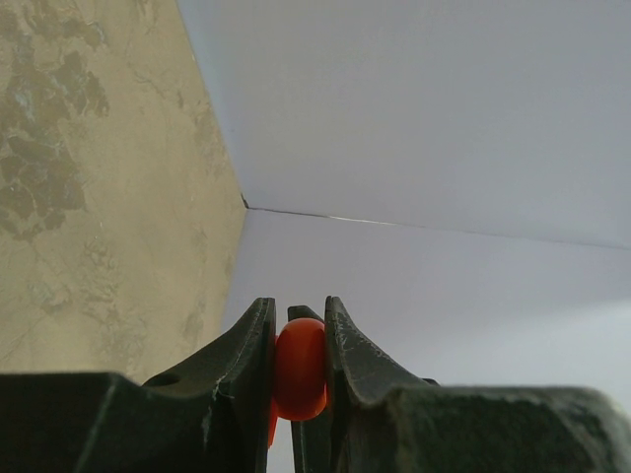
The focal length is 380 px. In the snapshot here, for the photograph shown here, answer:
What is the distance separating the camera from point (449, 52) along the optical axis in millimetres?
483

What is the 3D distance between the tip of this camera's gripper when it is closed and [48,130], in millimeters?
244

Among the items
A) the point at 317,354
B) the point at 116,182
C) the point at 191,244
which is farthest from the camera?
the point at 191,244

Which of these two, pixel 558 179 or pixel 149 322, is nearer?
pixel 149 322

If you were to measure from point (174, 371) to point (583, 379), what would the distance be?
0.92m

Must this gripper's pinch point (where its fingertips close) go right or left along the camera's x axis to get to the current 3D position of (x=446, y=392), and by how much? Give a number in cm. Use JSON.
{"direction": "right", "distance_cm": 1.9}

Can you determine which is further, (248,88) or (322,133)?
(322,133)

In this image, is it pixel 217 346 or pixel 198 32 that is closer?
pixel 217 346

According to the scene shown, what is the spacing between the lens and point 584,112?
0.54 meters

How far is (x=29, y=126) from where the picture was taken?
0.825ft

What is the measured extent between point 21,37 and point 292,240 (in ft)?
2.18

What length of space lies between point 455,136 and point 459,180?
0.12 metres

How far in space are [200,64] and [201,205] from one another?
0.657 ft

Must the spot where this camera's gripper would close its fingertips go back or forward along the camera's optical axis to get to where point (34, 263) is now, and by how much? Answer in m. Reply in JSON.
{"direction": "forward", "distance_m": 0.121}

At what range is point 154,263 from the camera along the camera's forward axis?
452mm

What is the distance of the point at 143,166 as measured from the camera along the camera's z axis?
40.4cm

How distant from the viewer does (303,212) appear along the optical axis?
90.0 centimetres

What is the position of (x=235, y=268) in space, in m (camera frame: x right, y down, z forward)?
(-0.184, 0.062, 0.826)

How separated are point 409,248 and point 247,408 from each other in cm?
82.6

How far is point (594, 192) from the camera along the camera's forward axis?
27.72 inches

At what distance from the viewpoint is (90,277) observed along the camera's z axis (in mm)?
335

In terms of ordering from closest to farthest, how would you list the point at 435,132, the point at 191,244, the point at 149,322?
the point at 149,322
the point at 191,244
the point at 435,132

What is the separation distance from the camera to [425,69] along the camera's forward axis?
510 mm

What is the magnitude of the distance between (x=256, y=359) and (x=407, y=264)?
794mm

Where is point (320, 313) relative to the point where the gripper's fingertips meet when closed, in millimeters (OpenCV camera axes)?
(9, 130, 654)

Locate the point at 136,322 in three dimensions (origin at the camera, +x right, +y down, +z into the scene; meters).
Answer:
(-0.205, 0.092, 0.425)

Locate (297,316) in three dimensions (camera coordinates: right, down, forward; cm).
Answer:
(-1.5, 4.9, 24.2)
